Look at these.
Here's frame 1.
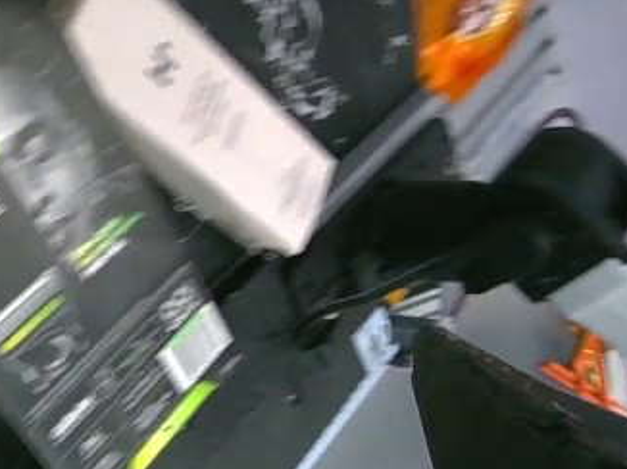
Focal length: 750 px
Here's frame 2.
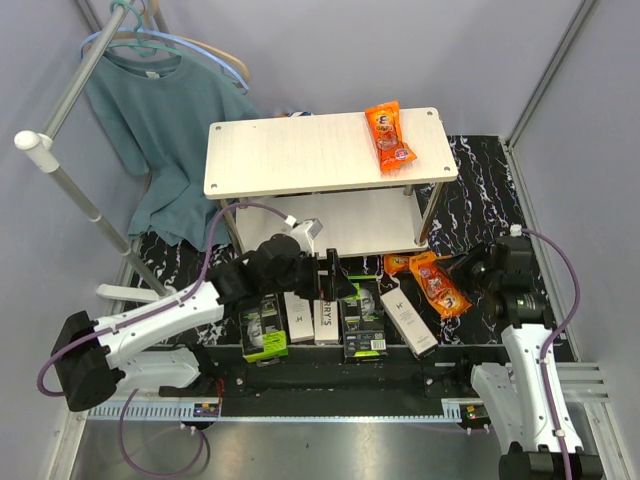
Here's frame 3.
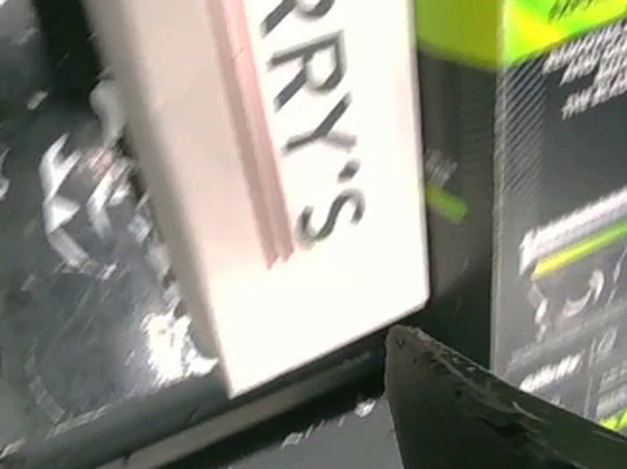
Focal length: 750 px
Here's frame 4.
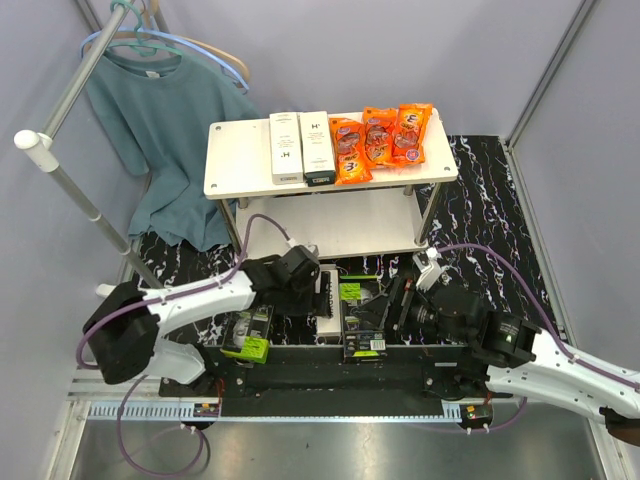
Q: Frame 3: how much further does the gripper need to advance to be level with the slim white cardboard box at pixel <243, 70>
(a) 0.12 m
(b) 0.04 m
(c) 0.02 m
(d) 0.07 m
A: (b) 0.04 m
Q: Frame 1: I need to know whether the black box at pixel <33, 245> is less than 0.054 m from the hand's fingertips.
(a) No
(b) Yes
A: (a) No
